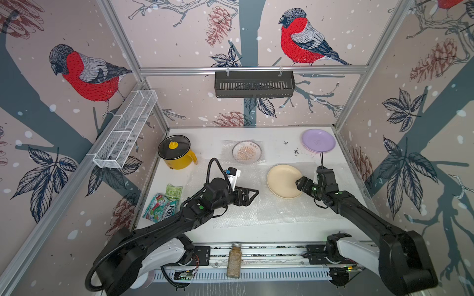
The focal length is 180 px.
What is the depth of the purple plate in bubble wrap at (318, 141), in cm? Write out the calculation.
Actual size ≈ 20.8 cm
Opposite edges: (301, 141), (335, 141)
Size in pixels = 335 − 301 = 34 px
Depth = focal length × actual size / size in pixels = 180 × 20.8 / 34 = 110.1 cm
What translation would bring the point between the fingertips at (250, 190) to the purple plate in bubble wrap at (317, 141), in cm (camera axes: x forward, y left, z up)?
35.8, -43.7, 21.7
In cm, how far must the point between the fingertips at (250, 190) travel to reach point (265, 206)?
15.5
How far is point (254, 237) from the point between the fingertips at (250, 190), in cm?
21.5
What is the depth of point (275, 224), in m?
0.830
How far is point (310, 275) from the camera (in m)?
0.705
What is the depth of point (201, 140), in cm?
116.1
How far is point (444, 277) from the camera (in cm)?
61.1
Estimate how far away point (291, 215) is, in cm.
83.8
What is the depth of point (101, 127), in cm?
72.6
